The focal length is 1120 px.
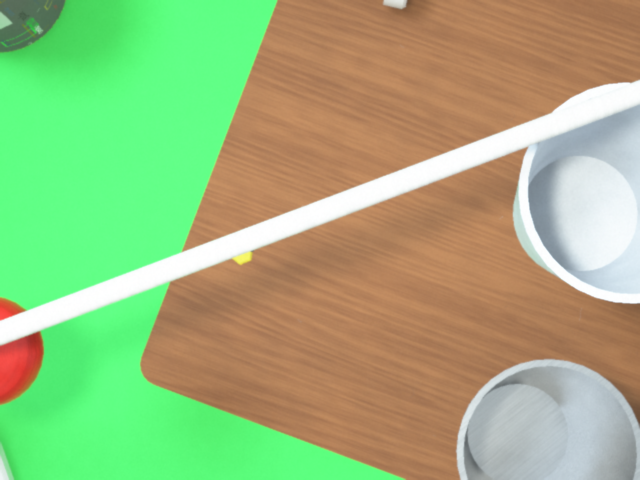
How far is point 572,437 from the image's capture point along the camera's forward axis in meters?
0.579

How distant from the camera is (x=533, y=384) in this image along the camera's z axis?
0.580 m

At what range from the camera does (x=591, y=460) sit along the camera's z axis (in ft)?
1.806

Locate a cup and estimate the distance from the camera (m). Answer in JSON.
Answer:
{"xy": [585, 203], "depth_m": 0.486}

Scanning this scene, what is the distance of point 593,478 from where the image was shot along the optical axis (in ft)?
1.772

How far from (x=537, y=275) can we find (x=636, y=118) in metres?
0.175

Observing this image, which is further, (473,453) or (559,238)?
(473,453)

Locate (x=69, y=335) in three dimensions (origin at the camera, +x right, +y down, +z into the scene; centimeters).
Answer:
(-13.3, 5.1, 59.4)

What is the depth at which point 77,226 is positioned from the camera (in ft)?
1.964

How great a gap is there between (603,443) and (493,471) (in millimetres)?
68

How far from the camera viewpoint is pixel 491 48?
0.605m

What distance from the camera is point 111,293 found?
1.234 ft

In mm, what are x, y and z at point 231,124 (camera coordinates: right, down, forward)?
(-48, -62, 602)

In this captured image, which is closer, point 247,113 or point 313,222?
point 313,222

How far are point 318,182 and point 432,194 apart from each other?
0.061m

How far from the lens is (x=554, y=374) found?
532 millimetres

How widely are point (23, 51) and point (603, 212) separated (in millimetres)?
321
